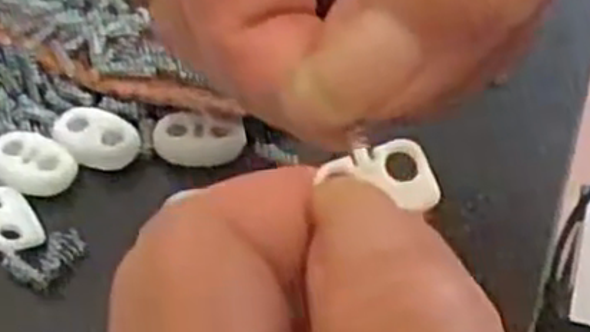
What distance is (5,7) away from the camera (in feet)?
0.88

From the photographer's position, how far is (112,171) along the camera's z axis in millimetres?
239

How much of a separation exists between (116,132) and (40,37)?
0.04 meters

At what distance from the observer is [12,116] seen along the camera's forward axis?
0.822 ft

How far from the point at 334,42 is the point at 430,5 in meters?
0.01

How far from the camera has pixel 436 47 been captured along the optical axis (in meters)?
0.14

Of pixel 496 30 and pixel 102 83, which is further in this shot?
pixel 102 83

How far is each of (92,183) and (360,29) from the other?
0.363 feet

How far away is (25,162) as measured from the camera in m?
0.24

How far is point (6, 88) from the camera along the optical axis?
0.835 feet

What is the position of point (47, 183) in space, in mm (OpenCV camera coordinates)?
(-59, 4, 234)

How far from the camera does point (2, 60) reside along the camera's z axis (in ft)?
0.85

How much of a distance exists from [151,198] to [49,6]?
71 millimetres

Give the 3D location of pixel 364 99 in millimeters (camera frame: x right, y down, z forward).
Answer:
(10, -10, 148)

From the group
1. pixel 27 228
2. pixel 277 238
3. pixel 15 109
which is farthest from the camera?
pixel 15 109

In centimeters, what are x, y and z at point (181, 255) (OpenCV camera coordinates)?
(-1.5, 1.2, 13.2)

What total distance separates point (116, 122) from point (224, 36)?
0.10 meters

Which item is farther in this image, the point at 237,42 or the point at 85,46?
the point at 85,46

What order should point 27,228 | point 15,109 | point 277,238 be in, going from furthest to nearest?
point 15,109 > point 27,228 > point 277,238

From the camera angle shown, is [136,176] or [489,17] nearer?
[489,17]

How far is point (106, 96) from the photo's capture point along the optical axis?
25.1 cm

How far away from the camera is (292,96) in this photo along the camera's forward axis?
0.494 ft
